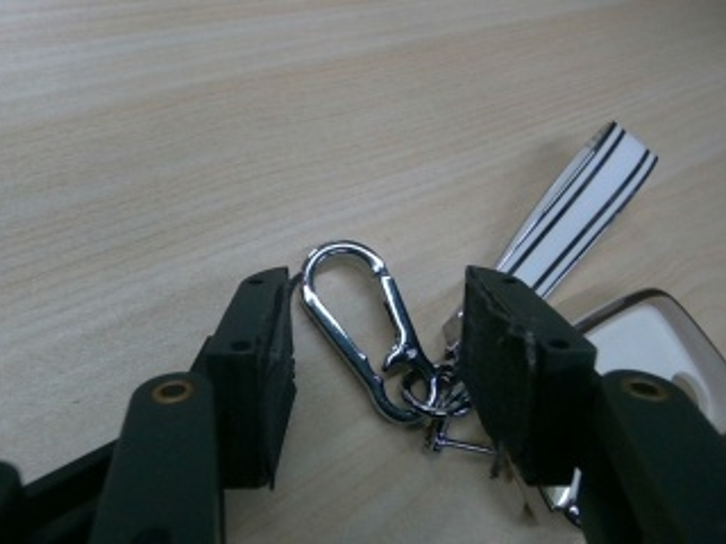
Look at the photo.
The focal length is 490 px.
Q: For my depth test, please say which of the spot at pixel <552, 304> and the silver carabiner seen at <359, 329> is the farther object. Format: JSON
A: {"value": "spot at pixel <552, 304>"}
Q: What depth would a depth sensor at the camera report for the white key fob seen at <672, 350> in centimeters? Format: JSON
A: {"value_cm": 12.9}
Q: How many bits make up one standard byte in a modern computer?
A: Eight bits
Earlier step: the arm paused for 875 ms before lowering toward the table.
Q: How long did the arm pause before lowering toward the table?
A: 875 ms
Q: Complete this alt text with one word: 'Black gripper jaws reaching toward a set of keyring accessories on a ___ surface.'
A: Wooden
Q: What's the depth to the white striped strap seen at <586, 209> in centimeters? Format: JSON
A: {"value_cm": 13.7}
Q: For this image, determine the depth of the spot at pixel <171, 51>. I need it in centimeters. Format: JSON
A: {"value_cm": 13.4}
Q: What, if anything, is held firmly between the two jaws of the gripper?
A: Nothing is firmly held, as the jaws are open.
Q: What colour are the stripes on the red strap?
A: The strap is white, with dark stripes
